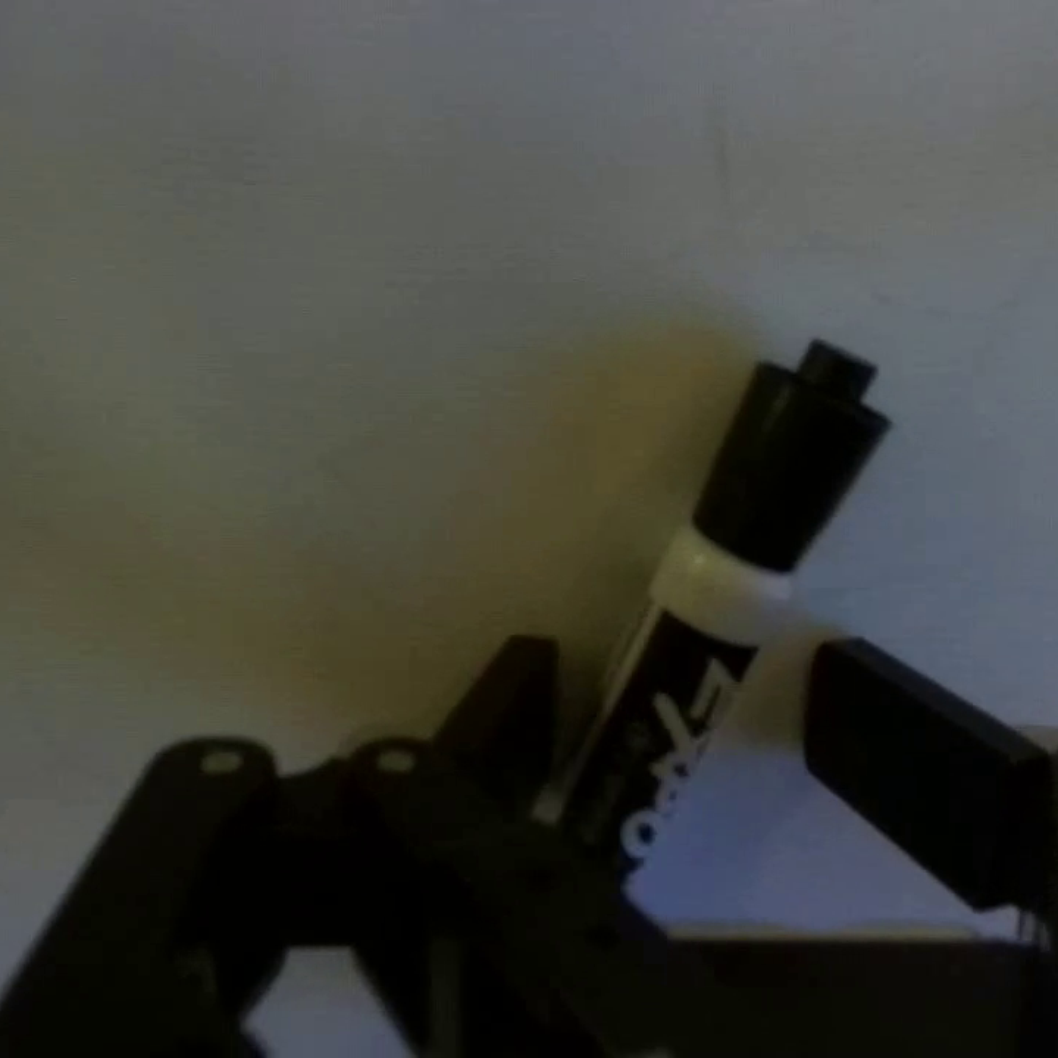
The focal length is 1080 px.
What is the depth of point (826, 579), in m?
0.160
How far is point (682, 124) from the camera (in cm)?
13.7
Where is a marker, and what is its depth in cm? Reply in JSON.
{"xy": [808, 431], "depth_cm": 13.6}
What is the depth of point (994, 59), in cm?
13.4
